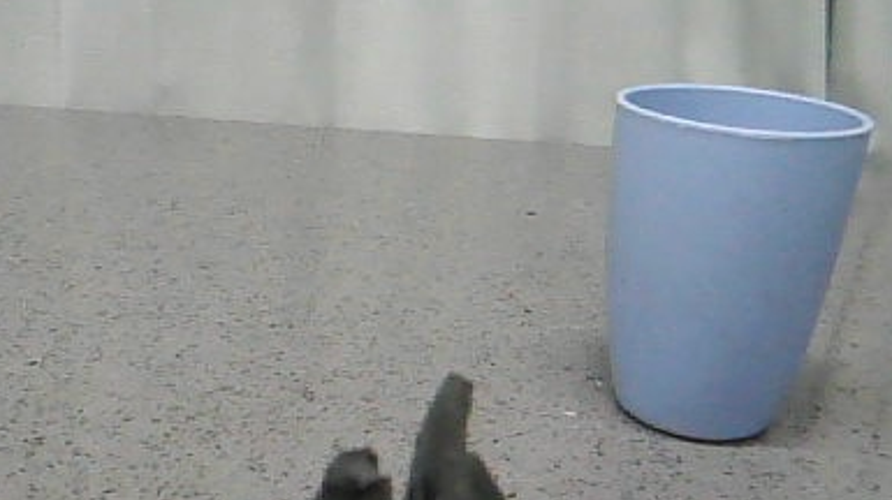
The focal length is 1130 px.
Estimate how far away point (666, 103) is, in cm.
39.0
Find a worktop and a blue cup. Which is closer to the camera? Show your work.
Worktop: at (24, 376), depth ≈ 38.4 cm
Blue cup: at (730, 258), depth ≈ 34.0 cm
Comparison: 34.0 < 38.4
Closer to the camera: blue cup
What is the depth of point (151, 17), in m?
0.753
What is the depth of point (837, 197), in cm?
33.8
